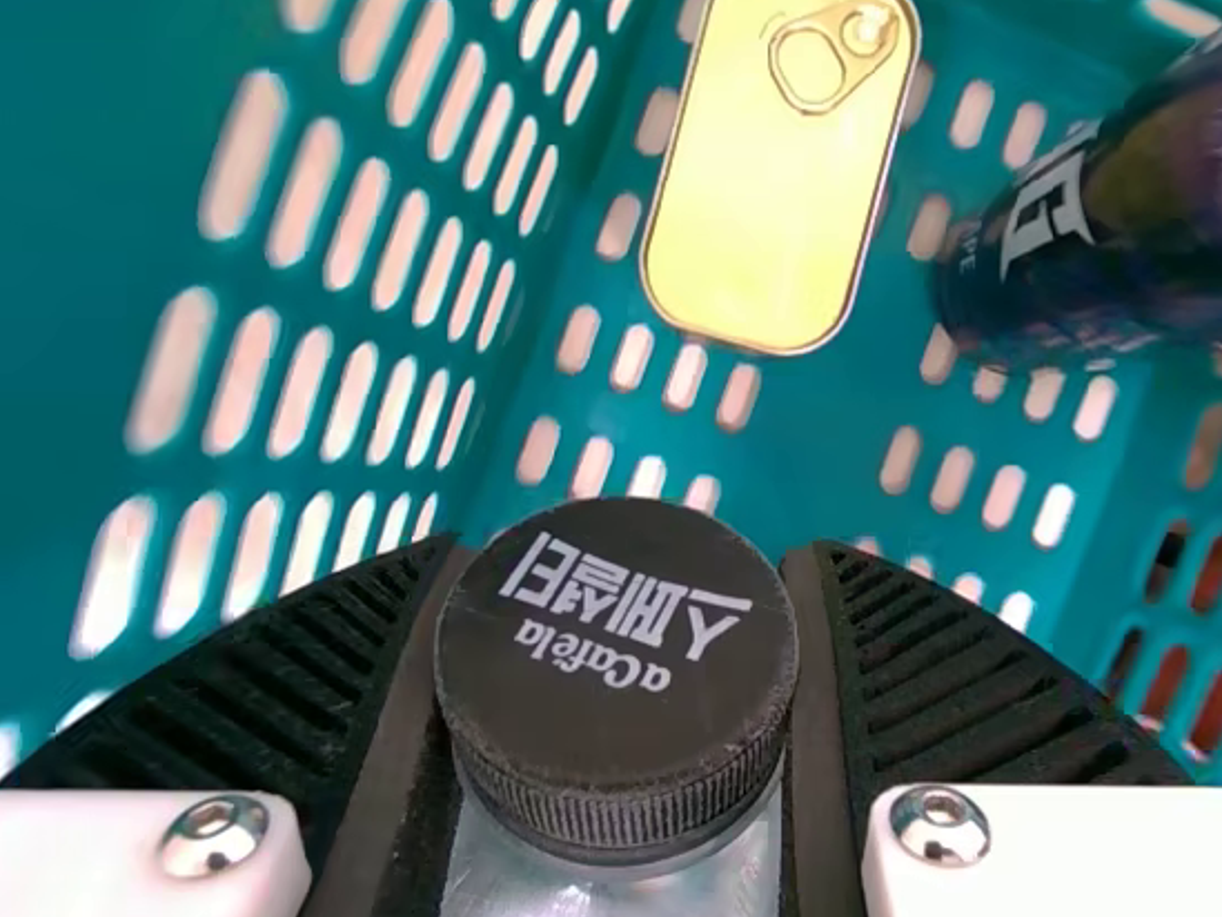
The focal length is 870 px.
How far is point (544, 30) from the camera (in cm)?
20.7
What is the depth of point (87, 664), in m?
0.133
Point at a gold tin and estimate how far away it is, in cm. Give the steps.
Position in the image: (802, 61)
Endpoints: (676, 123), (883, 179)
Span in pixels = sqrt((883 - 676)^2 + (179 - 123)^2) = 214 px
Real span ≈ 5.5 cm
Depth = focal length * real span / span in pixels = 870 * 5.5 / 214 = 22.4 cm
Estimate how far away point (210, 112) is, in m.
0.116
